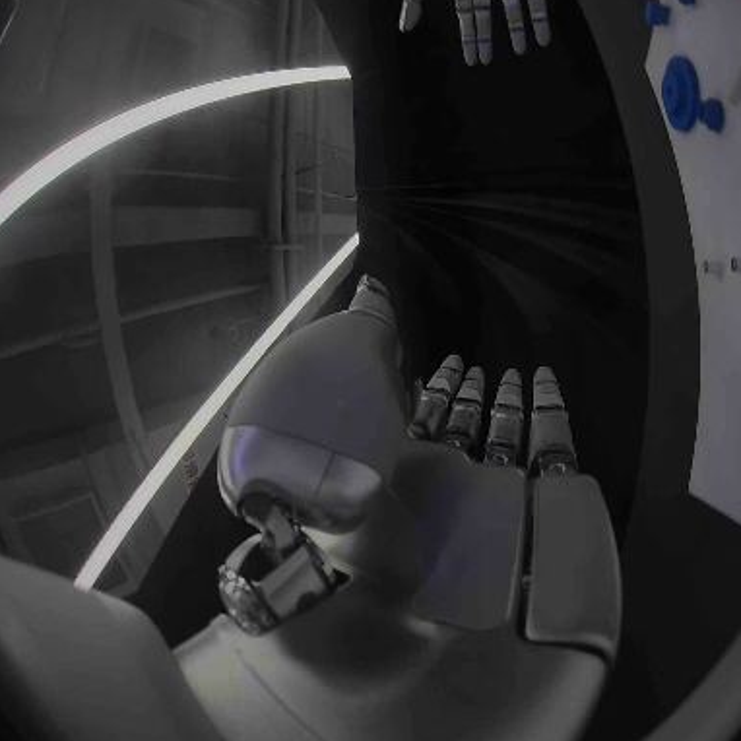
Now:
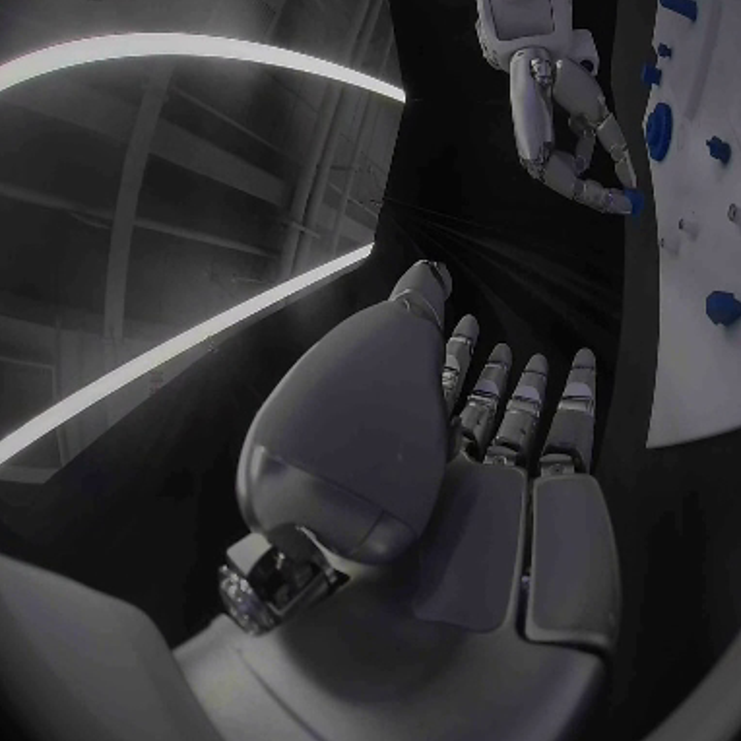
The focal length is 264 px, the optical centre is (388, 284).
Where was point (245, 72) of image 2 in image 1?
[183, 122]
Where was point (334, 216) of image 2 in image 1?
[312, 219]
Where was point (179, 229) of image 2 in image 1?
[165, 305]
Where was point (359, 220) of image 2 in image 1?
[339, 211]
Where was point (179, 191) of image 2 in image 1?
[153, 268]
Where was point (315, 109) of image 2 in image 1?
[264, 121]
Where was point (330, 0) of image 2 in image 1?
[249, 8]
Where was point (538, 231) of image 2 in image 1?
[524, 171]
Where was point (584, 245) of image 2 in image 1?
[575, 170]
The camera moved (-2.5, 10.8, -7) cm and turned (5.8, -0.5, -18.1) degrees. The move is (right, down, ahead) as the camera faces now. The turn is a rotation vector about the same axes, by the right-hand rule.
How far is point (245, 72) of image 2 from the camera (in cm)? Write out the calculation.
Match in image 1: (183, 122)
Lens distortion: too large to triangulate
Depth ≈ 187.1 cm
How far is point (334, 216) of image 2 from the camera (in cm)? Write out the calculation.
Match in image 1: (312, 219)
Lens distortion: too large to triangulate
Depth ≈ 344.2 cm
